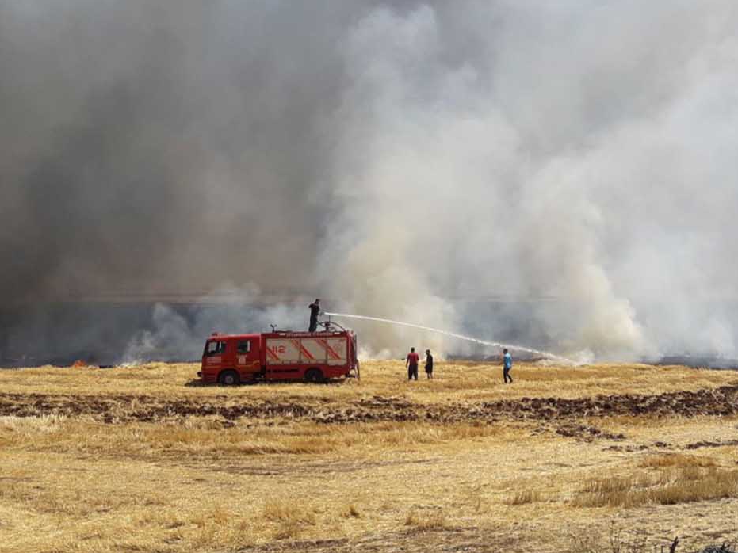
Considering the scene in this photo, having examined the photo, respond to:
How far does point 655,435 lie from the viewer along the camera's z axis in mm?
25029

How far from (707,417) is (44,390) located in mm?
30779

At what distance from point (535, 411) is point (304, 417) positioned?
9567 mm

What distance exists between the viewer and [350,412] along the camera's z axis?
1208 inches

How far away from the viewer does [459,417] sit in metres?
29.8

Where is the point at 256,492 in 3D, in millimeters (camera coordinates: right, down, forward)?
(-2500, 4811, 16747)

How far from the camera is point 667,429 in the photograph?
26.4 meters

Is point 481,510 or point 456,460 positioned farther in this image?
point 456,460

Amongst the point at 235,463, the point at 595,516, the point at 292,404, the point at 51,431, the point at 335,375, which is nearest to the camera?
the point at 595,516

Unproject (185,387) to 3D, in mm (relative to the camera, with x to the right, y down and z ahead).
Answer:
(-10034, 6060, 41014)

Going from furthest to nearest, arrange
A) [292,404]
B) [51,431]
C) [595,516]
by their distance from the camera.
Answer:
1. [292,404]
2. [51,431]
3. [595,516]

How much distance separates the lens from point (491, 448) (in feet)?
75.2

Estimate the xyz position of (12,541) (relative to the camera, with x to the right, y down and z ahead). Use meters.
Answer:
(-5.98, 4.45, 12.70)

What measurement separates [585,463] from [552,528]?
7353mm

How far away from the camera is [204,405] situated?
1293 inches

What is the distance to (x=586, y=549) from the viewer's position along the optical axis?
34.6 feet

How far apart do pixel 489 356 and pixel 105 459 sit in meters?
61.1

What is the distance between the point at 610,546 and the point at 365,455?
36.2 ft

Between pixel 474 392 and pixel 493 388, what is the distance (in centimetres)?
220

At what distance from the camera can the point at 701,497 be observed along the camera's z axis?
14.4 meters

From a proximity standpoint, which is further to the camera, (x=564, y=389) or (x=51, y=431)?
(x=564, y=389)

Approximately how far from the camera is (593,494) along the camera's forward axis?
1511cm

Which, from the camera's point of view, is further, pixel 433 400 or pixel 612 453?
pixel 433 400
